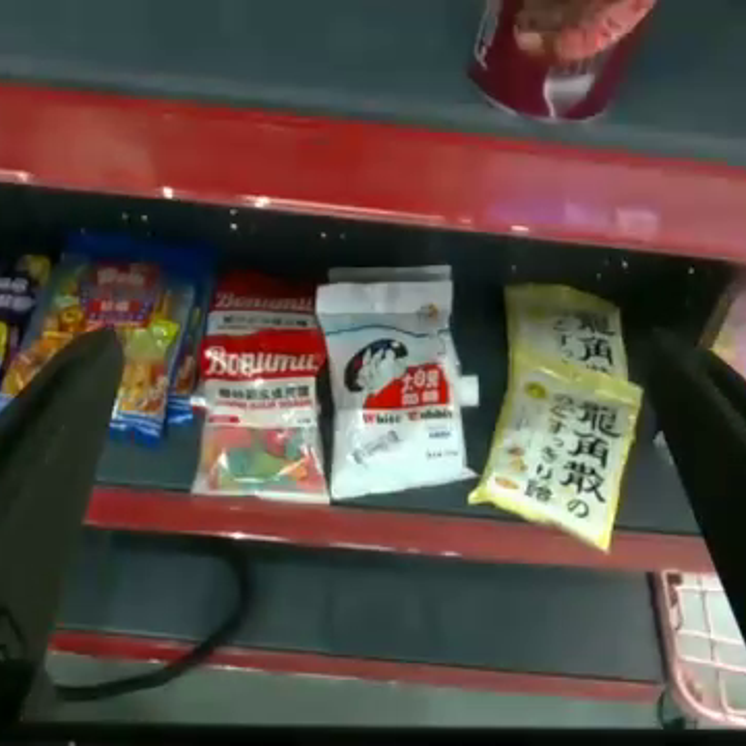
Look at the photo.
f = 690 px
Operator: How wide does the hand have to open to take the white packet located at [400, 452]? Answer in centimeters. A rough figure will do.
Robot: I'd say 12 centimeters.
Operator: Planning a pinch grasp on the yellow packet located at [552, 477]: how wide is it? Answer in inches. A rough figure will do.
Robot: The yellow packet located at [552, 477]: about 5 inches.
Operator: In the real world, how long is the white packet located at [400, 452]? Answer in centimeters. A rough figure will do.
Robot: It measures roughly 21 centimeters.
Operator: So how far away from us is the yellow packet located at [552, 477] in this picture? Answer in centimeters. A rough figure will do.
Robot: It's about 64 centimeters away.
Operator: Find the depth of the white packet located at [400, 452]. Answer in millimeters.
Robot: Approximately 649 millimeters.
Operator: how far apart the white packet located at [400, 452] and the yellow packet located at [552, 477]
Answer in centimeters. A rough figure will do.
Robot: The distance is about 14 centimeters.
